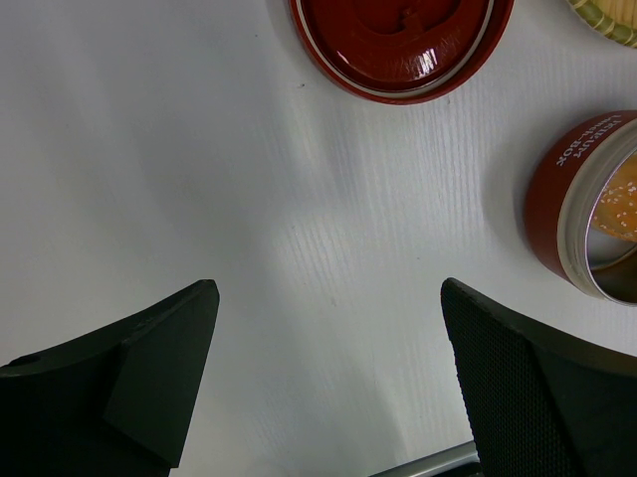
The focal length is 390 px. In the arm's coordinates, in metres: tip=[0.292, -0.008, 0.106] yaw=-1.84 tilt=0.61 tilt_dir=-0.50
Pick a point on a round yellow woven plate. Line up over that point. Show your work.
Round yellow woven plate: pixel (611, 17)
Spot straight below the gripper: (303, 228)
Gap right in the picture ≈ 0.167 m
Gap up in the picture ≈ 0.116 m
Picture right, in the arm's axes = (cos(yaw), sin(yaw)) = (cos(-1.84), sin(-1.84)) = (-0.266, -0.964)
Picture up, in the arm's axes = (-sin(yaw), cos(yaw)) = (0.964, -0.266)
Move = gap right × picture right + gap up × picture up = 0.167 × (-0.266, -0.964) + 0.116 × (0.964, -0.266) = (0.067, -0.192) m
Target = tip + move = (0.292, -0.008) + (0.067, -0.192) = (0.359, -0.200) m
Length of the move = √(0.067² + (-0.192)²) = 0.203 m
Already lined up (within 0.02 m)? 0.203 ≥ 0.02, so no
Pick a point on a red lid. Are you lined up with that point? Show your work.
Red lid: pixel (403, 52)
Spot straight below the gripper: (303, 228)
Gap right in the picture ≈ 0.055 m
Gap up in the picture ≈ 0.098 m
Picture right, in the arm's axes = (cos(yaw), sin(yaw)) = (cos(-1.84), sin(-1.84)) = (-0.266, -0.964)
Picture up, in the arm's axes = (-sin(yaw), cos(yaw)) = (0.964, -0.266)
Move = gap right × picture right + gap up × picture up = 0.055 × (-0.266, -0.964) + 0.098 × (0.964, -0.266) = (0.080, -0.079) m
Target = tip + move = (0.292, -0.008) + (0.080, -0.079) = (0.372, -0.087) m
Length of the move = √(0.080² + (-0.079)²) = 0.112 m
Lined up (within 0.02 m)? 0.112 ≥ 0.02, so no
